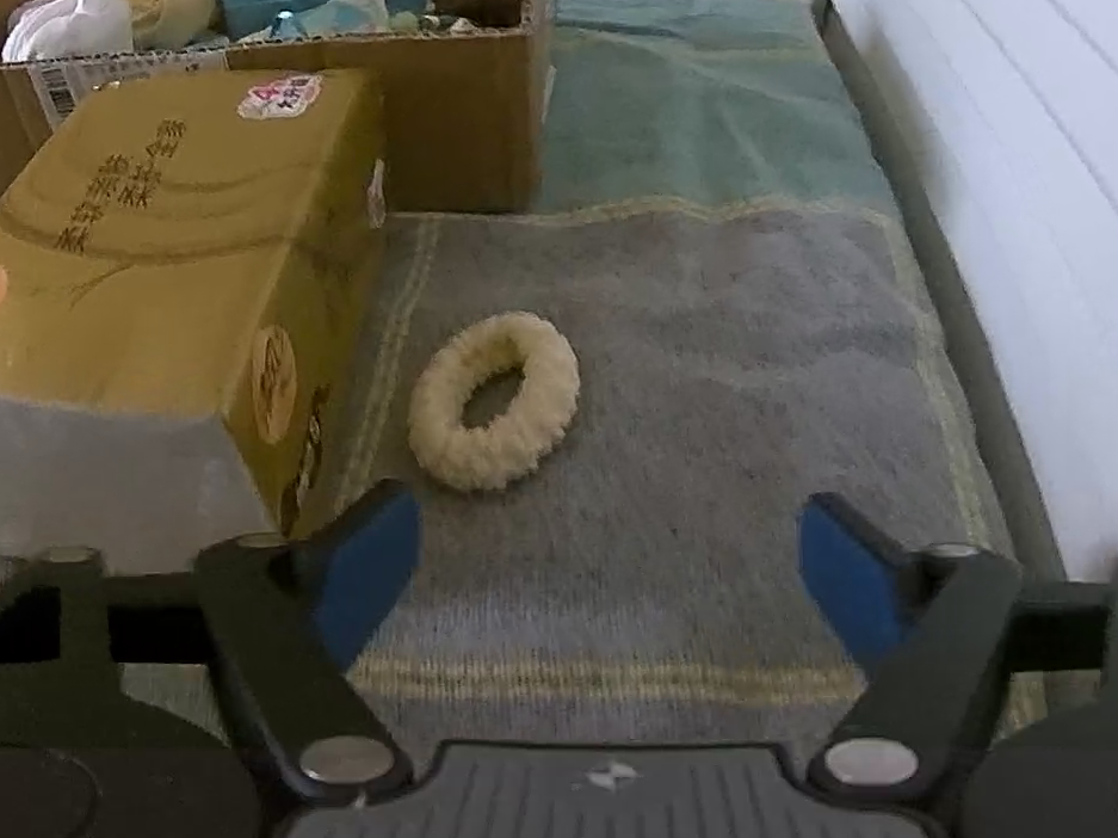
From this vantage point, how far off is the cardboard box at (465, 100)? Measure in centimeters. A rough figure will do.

Roughly 25cm.

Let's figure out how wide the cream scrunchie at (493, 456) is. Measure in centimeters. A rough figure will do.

Just about 5cm.

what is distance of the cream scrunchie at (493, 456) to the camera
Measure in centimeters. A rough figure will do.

The cream scrunchie at (493, 456) sits about 19cm away.

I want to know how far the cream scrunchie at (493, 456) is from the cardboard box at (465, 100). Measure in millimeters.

Around 111mm, point to point.

